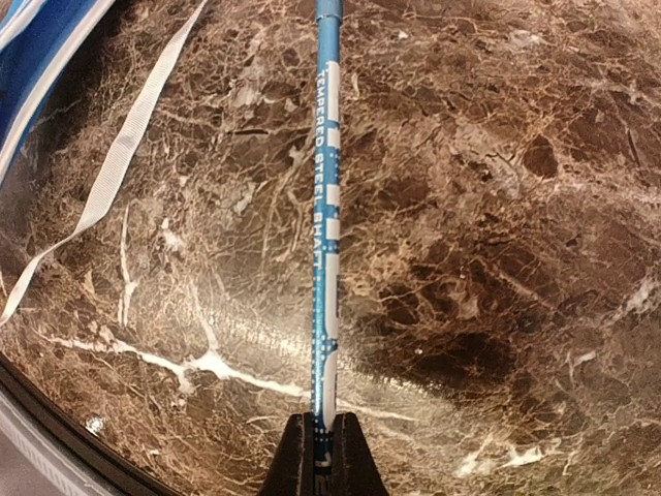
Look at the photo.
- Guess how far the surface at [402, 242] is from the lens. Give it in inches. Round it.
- 6 in
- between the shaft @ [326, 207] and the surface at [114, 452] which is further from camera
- the surface at [114, 452]
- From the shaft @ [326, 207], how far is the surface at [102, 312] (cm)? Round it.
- 18 cm
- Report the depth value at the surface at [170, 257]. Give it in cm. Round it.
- 17 cm
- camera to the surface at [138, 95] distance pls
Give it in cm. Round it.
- 17 cm
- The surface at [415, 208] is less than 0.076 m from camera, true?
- no
